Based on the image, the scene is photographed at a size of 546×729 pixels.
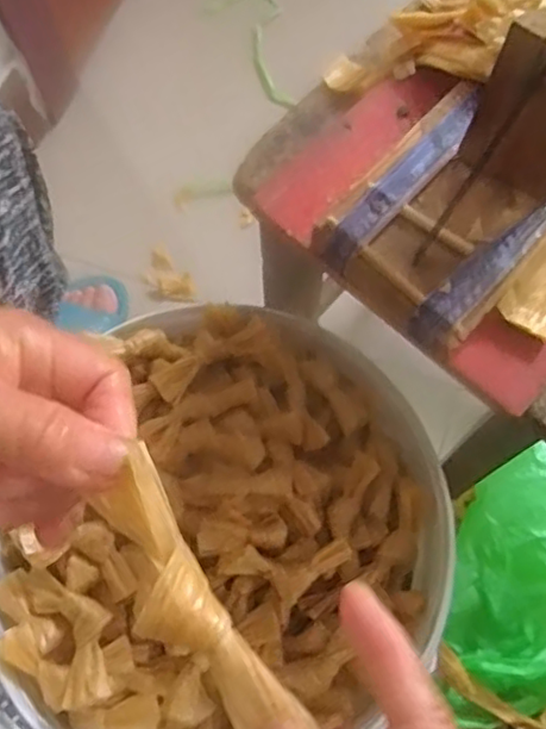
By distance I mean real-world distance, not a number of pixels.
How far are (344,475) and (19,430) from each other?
27.0 centimetres

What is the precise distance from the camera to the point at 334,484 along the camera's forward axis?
0.450 meters

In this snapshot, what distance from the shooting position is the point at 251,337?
0.442 metres

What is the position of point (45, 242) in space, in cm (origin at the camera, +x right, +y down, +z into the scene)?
(-14.1, -7.6, 43.3)

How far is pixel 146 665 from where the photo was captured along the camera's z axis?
0.412 metres

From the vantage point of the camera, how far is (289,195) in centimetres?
35.4

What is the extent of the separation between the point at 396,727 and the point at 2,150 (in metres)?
0.336

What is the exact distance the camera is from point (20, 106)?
0.846 metres

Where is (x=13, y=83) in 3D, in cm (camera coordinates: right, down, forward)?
(-30.6, -33.1, 81.6)

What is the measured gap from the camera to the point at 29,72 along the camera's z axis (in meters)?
0.844

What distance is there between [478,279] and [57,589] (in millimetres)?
294

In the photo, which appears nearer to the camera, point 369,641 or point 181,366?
point 369,641

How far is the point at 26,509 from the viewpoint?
236 millimetres

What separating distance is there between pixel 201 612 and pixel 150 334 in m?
0.264

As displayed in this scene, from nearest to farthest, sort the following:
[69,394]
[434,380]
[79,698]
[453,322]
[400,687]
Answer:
[400,687] → [69,394] → [453,322] → [79,698] → [434,380]

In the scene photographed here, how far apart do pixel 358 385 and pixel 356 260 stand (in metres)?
0.147

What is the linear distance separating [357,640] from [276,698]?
0.098 ft

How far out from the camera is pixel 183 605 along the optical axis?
0.696ft

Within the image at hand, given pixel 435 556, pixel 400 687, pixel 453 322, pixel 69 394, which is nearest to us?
pixel 400 687

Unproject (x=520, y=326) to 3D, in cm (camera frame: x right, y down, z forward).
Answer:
(11.5, -1.7, 32.0)

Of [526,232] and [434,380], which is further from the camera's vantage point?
[434,380]

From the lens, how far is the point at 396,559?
0.436 metres

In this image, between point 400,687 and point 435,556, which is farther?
point 435,556
